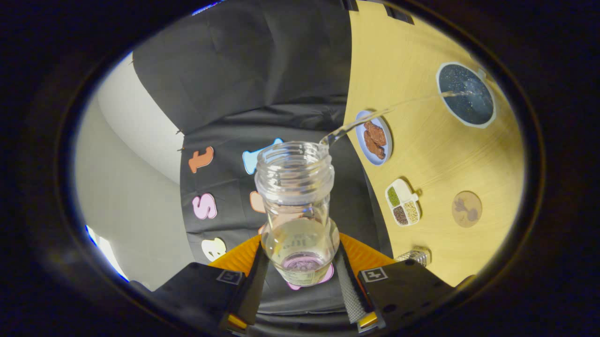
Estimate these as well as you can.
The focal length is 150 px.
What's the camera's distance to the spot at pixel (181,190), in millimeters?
Close to 890 mm.
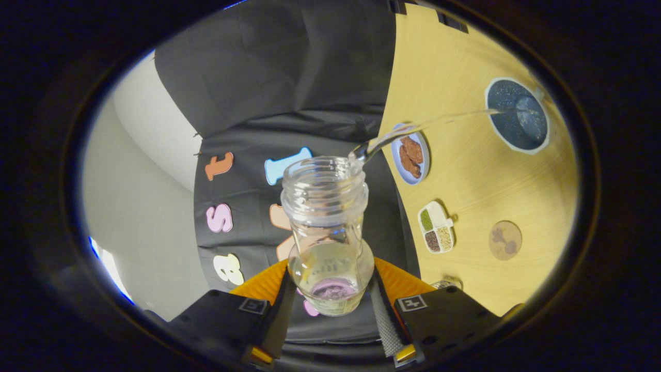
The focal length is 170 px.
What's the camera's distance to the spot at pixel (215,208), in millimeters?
Close to 843 mm.
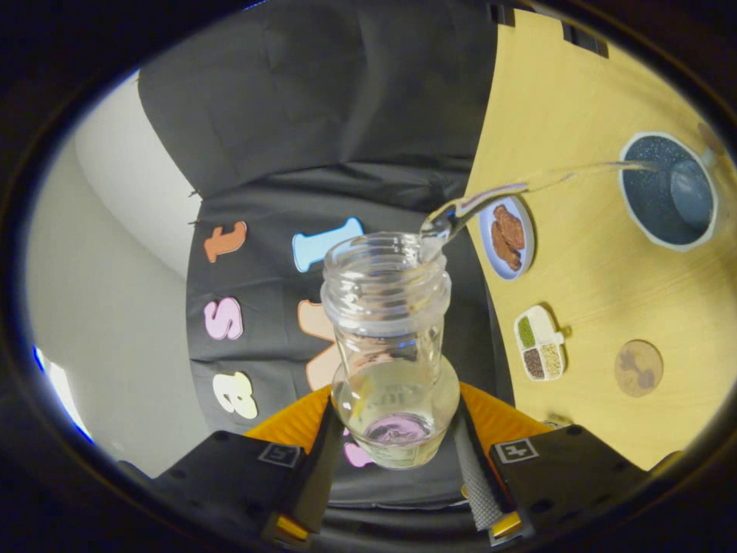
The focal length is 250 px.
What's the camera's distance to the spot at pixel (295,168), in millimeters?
Close to 902 mm.
